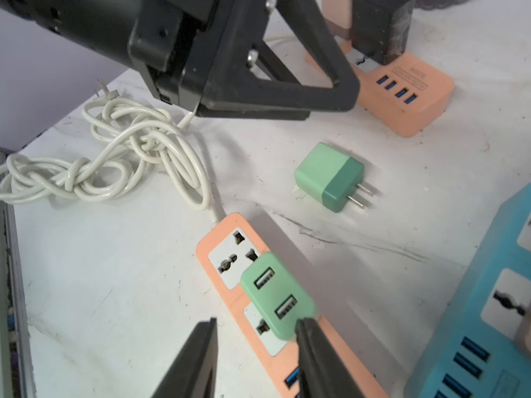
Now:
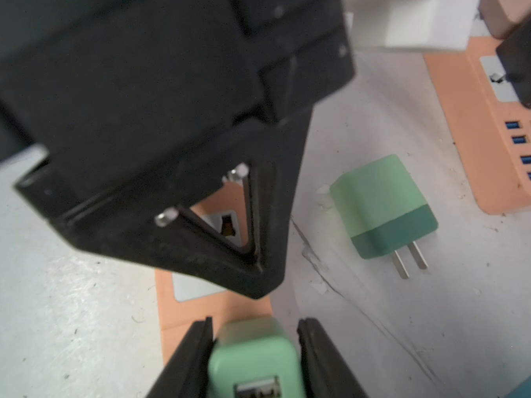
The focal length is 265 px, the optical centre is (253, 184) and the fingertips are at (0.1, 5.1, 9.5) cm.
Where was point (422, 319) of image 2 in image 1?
[396, 226]
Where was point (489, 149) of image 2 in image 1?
[379, 101]
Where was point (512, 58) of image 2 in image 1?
[364, 44]
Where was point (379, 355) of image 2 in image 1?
[376, 266]
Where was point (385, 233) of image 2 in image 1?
[330, 190]
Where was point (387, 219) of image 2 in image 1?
[329, 180]
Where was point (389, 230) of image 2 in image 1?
[332, 187]
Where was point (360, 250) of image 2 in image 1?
[332, 209]
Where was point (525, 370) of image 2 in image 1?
[488, 218]
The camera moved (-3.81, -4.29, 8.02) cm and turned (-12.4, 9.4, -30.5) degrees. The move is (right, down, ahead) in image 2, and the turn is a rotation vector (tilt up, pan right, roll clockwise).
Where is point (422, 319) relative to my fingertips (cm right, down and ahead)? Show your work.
In image 1: (396, 226)
Lens distortion: small
With the camera's turn undone = (396, 226) rotated by (12.4, -9.4, 30.5) degrees = (320, 220)
Parallax in x = 320 - 422 = -102 px
Pixels from centre = 320 - 253 = 67 px
Depth = (focal length × move right - pixels from centre × move ahead) / parallax = (265 × (-3.81) - 67 × 8.02) / (-102) = (-1009.65 - 537.34) / (-102) = -1546.99 / (-102) = 15.2 cm
Right of the camera ≈ 9.8 cm
Down from the camera ≈ 7.3 cm
Offset = (right, down, depth) - fingertips = (9.8, 7.3, 15.2) - (0.1, 5.1, 9.5) = (9.7, 2.2, 5.7) cm
If I closed now, would that point be between the fingertips? no
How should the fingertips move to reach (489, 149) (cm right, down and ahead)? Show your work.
In image 1: (379, 101)
Lens distortion: small
With the camera's turn undone = (379, 101) rotated by (12.4, -9.4, 30.5) degrees = (375, 111)
Parallax in x = 375 - 489 = -114 px
Pixels from centre = 375 - 253 = 122 px
Depth = (focal length × move right - pixels from centre × move ahead) / parallax = (265 × (-3.81) - 122 × 8.02) / (-114) = (-1009.65 - 978.44) / (-114) = -1988.09 / (-114) = 17.4 cm
Right of the camera ≈ 15.6 cm
Down from the camera ≈ -2.1 cm
Offset = (right, down, depth) - fingertips = (15.6, -2.1, 17.4) - (0.1, 5.1, 9.5) = (15.5, -7.2, 7.9) cm
If I closed now, would that point be between the fingertips? no
